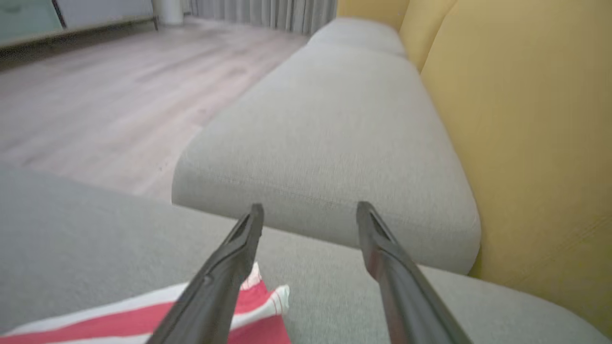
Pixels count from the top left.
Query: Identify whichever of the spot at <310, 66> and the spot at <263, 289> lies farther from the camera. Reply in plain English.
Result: The spot at <310, 66>, by depth.
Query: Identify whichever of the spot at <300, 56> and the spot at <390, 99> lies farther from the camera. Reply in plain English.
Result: The spot at <300, 56>, by depth.
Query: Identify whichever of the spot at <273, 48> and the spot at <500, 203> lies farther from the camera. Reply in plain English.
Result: The spot at <273, 48>, by depth.
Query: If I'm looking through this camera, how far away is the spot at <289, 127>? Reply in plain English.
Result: Its depth is about 45.8 centimetres.
